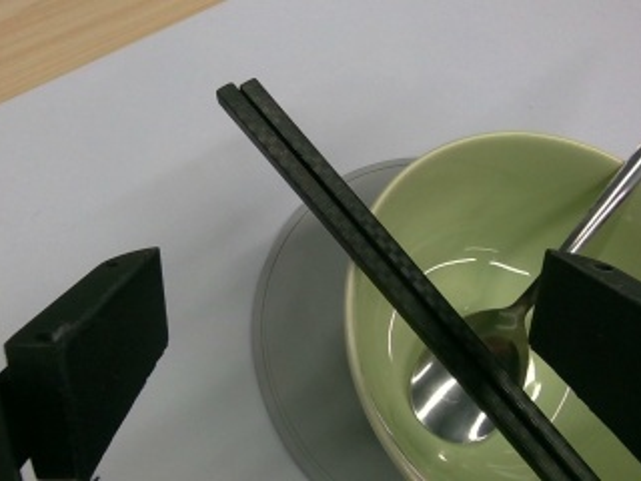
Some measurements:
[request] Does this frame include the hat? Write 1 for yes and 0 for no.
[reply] 0
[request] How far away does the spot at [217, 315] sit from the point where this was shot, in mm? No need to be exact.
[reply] 180 mm
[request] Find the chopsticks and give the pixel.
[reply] [367, 241]
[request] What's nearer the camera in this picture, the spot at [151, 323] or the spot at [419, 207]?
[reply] the spot at [151, 323]
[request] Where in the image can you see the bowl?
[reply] [527, 191]
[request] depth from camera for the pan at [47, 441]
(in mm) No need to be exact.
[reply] not in frame
